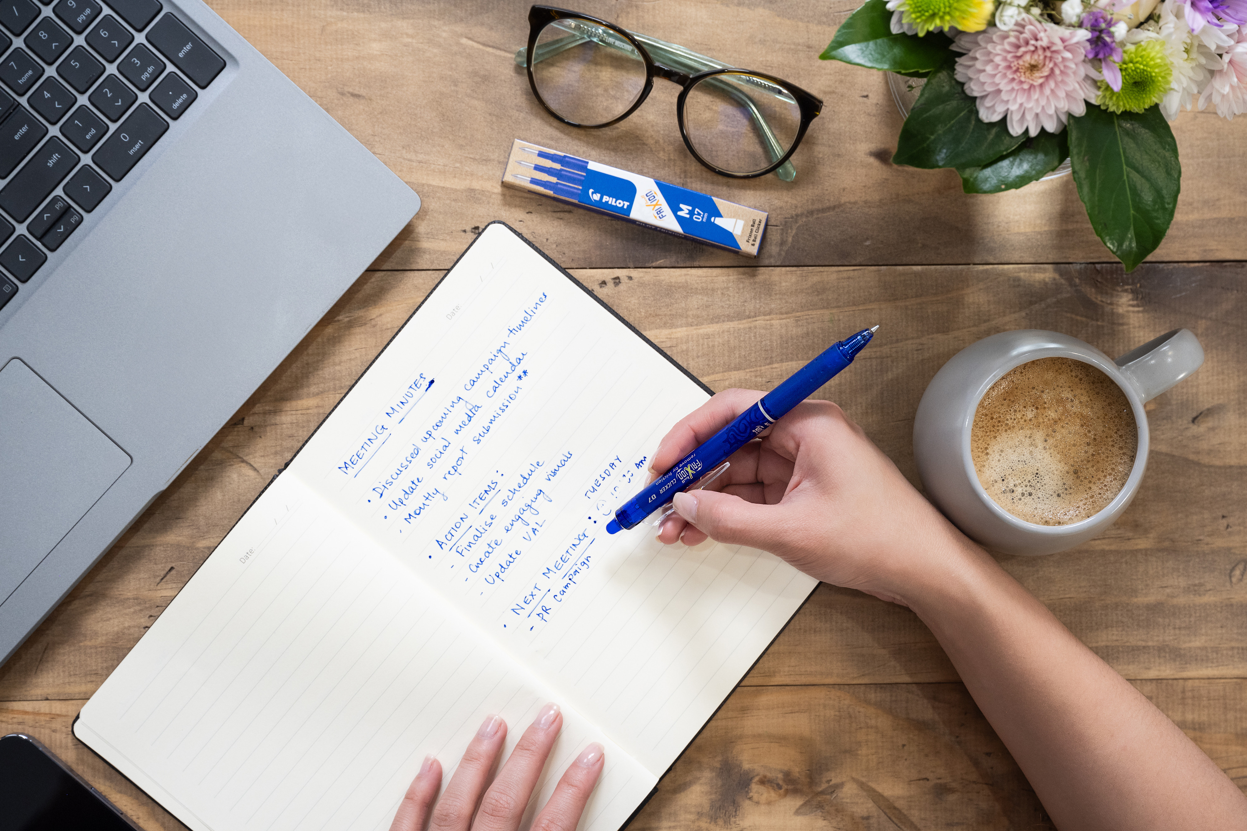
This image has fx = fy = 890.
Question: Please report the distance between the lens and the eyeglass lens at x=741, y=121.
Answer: 41.5 centimeters

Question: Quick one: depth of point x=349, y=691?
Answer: 38.8 centimeters

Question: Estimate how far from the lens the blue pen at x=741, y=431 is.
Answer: 35.7 centimeters

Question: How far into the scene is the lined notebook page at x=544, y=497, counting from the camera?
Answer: 39.7 centimeters

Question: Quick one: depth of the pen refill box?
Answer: 40.2 centimeters

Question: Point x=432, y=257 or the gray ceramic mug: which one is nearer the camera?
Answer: the gray ceramic mug

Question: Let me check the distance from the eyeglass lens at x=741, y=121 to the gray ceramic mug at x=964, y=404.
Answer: 17.1 centimeters

